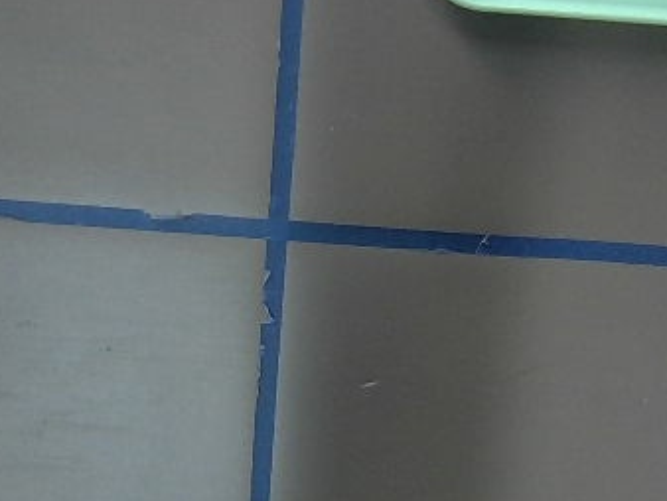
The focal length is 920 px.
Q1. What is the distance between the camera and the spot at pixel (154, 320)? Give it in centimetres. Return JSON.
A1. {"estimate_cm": 44.8}

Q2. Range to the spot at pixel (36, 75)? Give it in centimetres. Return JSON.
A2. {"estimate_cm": 43.7}

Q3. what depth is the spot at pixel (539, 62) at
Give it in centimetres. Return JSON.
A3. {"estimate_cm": 44.0}

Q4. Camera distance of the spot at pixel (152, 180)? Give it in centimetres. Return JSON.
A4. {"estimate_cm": 44.2}

